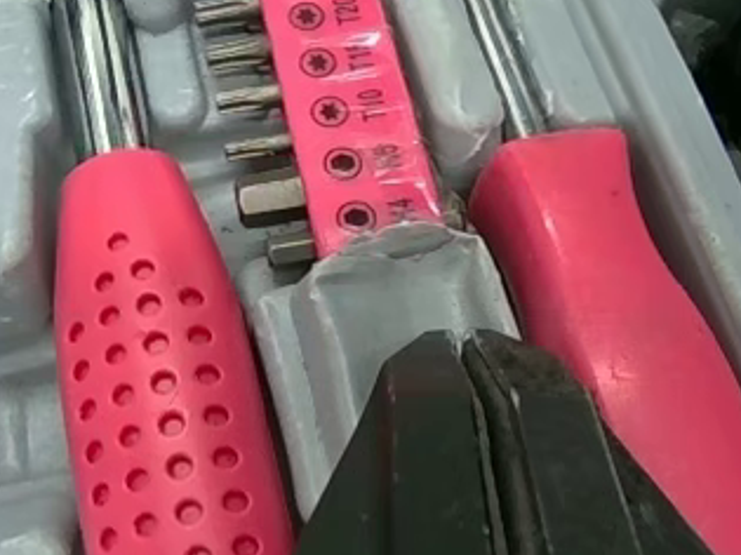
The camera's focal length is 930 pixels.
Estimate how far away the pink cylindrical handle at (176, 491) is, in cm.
9.8
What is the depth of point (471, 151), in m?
0.113
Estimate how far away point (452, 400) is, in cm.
7.8
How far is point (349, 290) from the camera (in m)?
0.101
